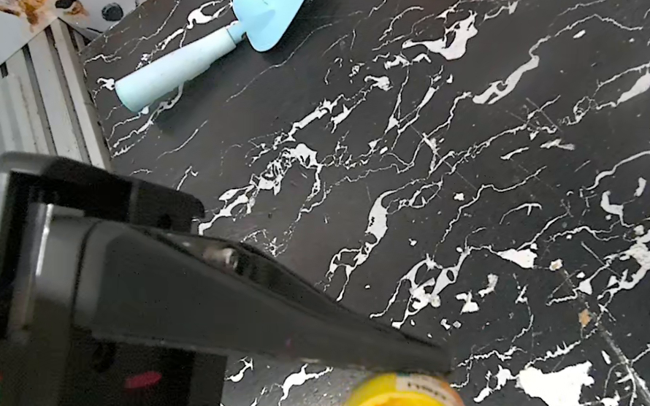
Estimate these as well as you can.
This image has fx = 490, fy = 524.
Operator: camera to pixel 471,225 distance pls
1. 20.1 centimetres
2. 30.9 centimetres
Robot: 2
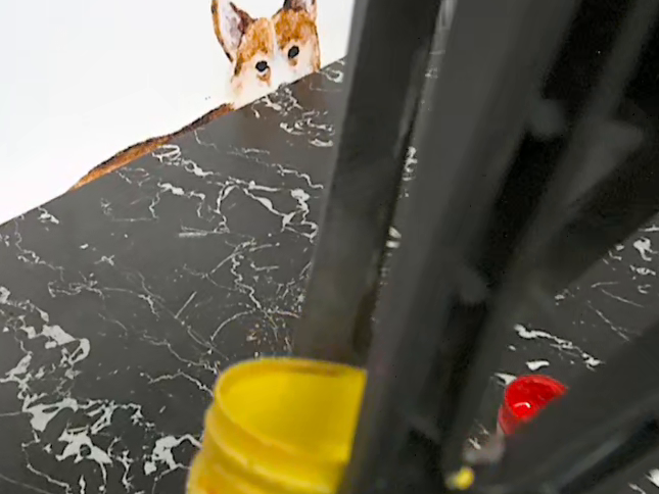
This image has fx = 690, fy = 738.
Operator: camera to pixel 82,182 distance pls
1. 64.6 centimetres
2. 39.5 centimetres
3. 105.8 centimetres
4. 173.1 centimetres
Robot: 1
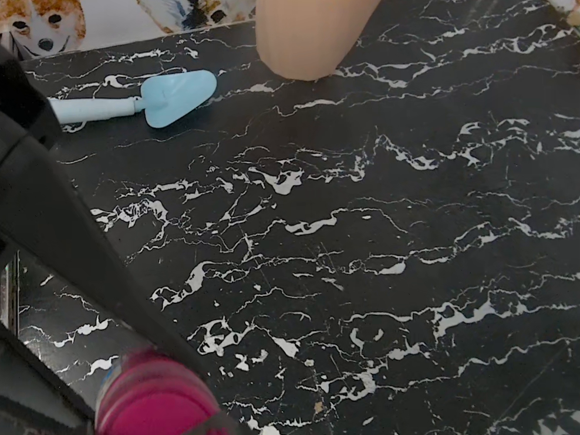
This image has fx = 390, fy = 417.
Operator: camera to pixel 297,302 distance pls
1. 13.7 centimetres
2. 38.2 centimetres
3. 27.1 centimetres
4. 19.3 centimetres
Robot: 2
